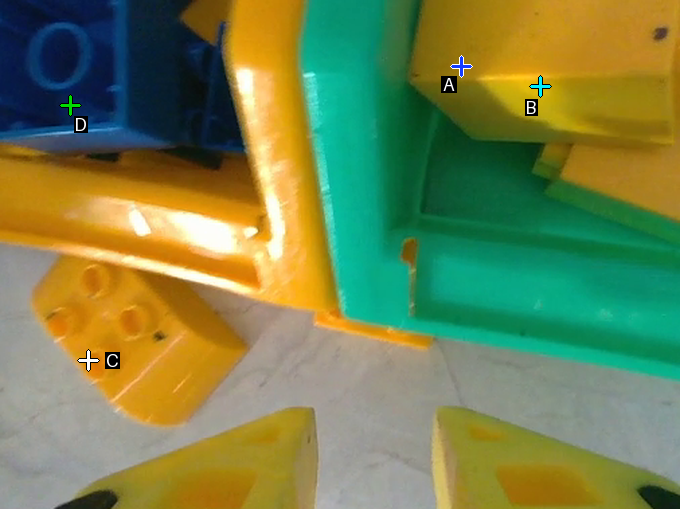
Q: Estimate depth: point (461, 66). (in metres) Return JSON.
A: {"value_m": 0.079}
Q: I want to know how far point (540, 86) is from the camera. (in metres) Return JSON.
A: {"value_m": 0.076}
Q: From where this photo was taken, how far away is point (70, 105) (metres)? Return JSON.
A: {"value_m": 0.111}
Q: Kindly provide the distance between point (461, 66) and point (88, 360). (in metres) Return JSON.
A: {"value_m": 0.123}
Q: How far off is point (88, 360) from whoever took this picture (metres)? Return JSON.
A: {"value_m": 0.146}
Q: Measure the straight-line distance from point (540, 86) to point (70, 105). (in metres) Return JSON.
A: {"value_m": 0.093}
